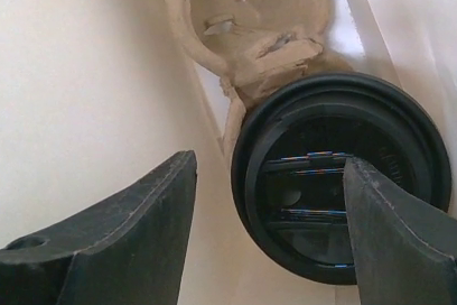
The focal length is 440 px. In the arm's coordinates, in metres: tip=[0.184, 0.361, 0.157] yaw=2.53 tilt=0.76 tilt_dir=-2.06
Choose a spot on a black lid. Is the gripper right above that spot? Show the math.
Black lid: at (290, 196)
Going straight down, the gripper lands at: (280, 145)
Offset right in the picture ≈ 0.005 m
Offset up in the picture ≈ -0.022 m
Picture right, in the arm's axes = (cos(yaw), sin(yaw)) = (cos(2.53), sin(2.53)) = (-0.819, 0.574)
Picture up, in the arm's axes = (-sin(yaw), cos(yaw)) = (-0.574, -0.819)
Move = offset right × picture right + offset up × picture up = 0.005 × (-0.819, 0.574) + (-0.022) × (-0.574, -0.819) = (0.009, 0.021) m
Target = tip + move = (0.184, 0.361) + (0.009, 0.021) = (0.193, 0.382) m
Length of the move = √(0.009² + 0.021²) = 0.023 m
Lined up (within 0.02 m)? 0.023 ≥ 0.02, so no
